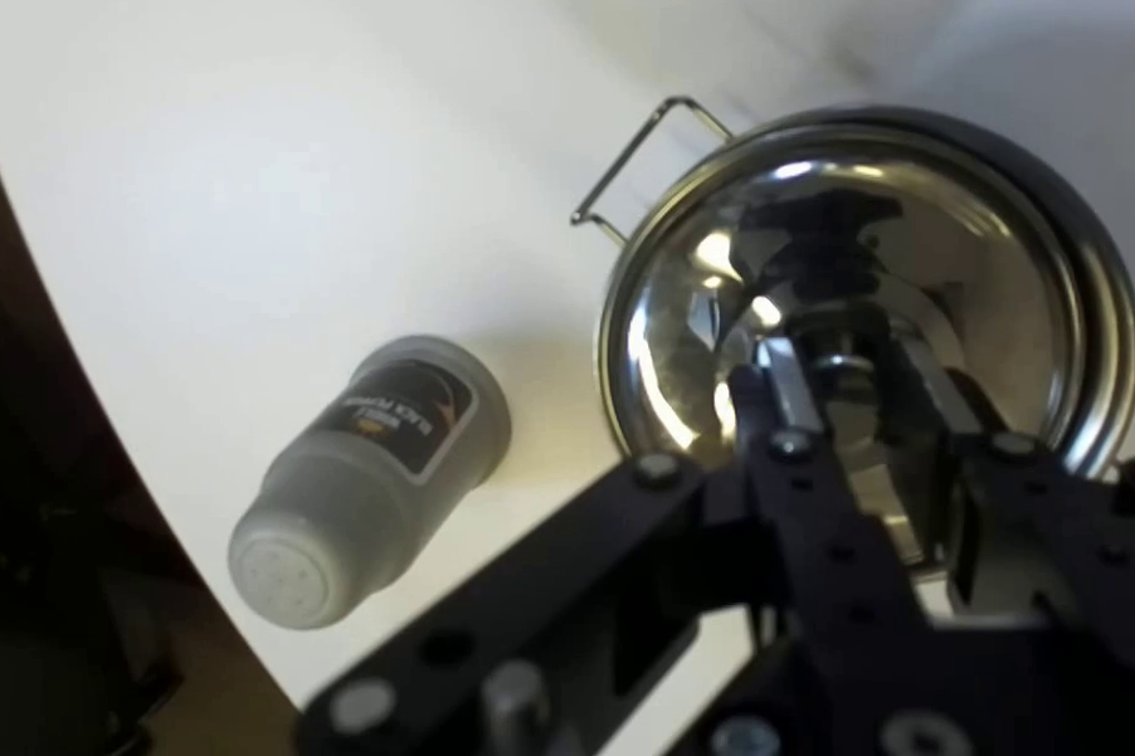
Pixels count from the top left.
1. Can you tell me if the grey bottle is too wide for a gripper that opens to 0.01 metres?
Yes.
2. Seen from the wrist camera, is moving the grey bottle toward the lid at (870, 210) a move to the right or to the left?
Right.
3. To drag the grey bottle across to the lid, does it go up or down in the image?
Up.
